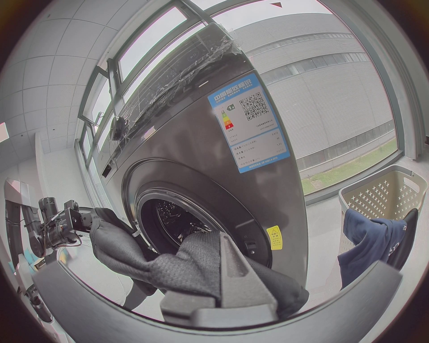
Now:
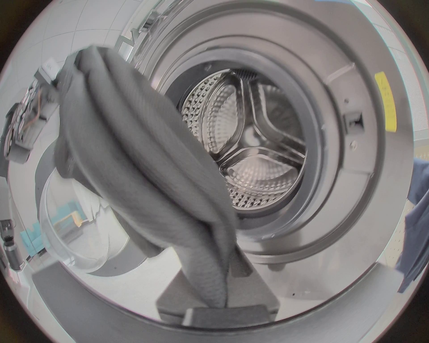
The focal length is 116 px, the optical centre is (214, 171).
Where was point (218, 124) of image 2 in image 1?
hidden
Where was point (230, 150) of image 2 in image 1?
hidden
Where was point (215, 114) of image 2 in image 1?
hidden
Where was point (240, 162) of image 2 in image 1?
hidden
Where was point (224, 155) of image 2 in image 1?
hidden
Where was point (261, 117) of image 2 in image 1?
hidden
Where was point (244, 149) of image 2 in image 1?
hidden
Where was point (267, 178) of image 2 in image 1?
hidden
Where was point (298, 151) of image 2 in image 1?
hidden
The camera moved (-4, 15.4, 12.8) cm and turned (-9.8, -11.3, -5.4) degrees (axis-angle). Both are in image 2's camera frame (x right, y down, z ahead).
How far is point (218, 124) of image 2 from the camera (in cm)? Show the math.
Match in image 1: hidden, so can't triangulate
Depth by eye ~ 46.8 cm
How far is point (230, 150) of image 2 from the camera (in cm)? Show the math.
Match in image 1: hidden, so can't triangulate
Depth by eye ~ 48.0 cm
